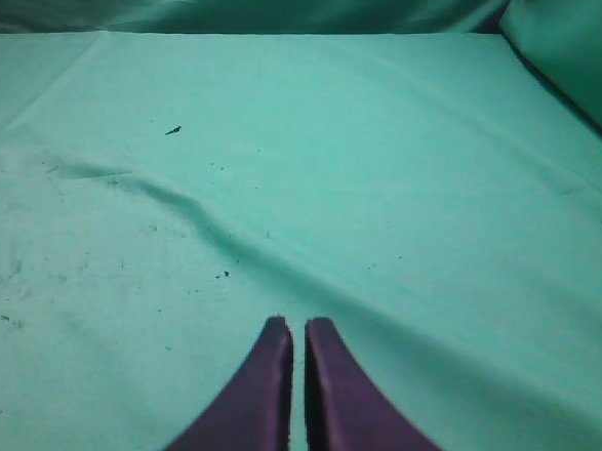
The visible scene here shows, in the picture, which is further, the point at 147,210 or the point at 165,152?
the point at 165,152

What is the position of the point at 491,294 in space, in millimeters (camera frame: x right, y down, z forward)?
(111, 40, 296)

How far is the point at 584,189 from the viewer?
369 mm

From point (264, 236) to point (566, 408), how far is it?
0.642 feet

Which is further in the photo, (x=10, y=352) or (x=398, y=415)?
(x=10, y=352)

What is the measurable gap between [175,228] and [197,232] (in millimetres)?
17

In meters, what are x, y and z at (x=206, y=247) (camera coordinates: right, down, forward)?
(-0.062, 0.015, 0.333)

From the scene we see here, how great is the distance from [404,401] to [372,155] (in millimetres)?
220

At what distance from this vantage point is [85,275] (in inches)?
12.43

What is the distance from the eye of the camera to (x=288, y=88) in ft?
1.702

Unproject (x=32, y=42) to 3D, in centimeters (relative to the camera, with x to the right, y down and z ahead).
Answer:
(-35.0, -23.9, 65.0)

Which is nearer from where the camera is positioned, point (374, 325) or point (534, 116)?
point (374, 325)

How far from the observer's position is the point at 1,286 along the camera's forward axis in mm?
309

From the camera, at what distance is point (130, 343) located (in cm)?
27.5

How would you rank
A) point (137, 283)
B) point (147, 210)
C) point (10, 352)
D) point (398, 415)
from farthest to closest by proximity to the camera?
point (147, 210), point (137, 283), point (10, 352), point (398, 415)

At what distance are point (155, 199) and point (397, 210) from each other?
0.178 meters

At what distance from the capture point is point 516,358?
10.36 inches

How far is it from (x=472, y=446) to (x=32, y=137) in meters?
0.425

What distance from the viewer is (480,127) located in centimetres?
44.4

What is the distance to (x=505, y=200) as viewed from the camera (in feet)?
1.194

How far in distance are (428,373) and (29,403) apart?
0.196m

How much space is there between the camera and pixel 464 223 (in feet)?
1.131

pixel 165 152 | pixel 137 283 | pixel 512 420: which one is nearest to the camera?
pixel 512 420
